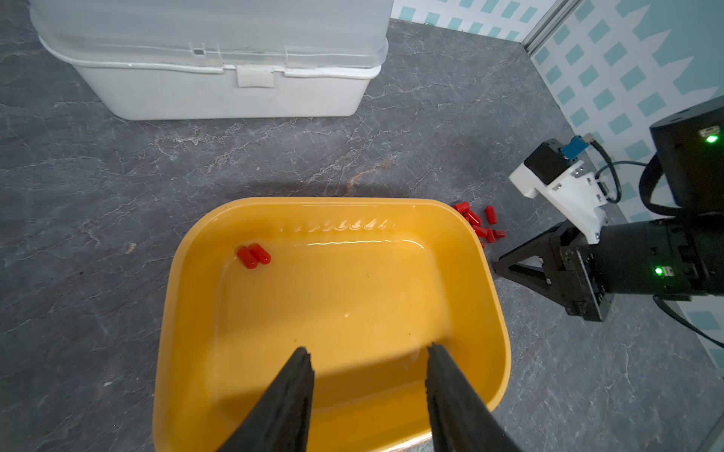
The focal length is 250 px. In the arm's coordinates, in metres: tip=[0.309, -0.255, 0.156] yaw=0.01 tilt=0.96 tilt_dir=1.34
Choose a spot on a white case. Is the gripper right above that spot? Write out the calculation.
White case: pixel (219, 90)
Spot straight below the gripper: (310, 356)
Offset right in the image ~ -0.110 m
Offset up in the image ~ 0.205 m
Image right, in the arm's axes = (cos(yaw), sin(yaw)) = (cos(0.01), sin(0.01)) = (1.000, 0.010)
Image up, in the arm's axes = (-sin(yaw), cos(yaw)) = (-0.010, 1.000)
Move = offset right * image right + offset up * image up = -0.110 * (1.000, 0.010) + 0.205 * (-0.010, 1.000) = (-0.112, 0.204) m
Goal = tip + move = (0.309, -0.255) + (-0.112, 0.204) = (0.197, -0.051) m
Length of the move = sqrt((-0.112)**2 + 0.204**2) = 0.233 m
Lined up (within 0.02 m)? 0.233 >= 0.02, so no
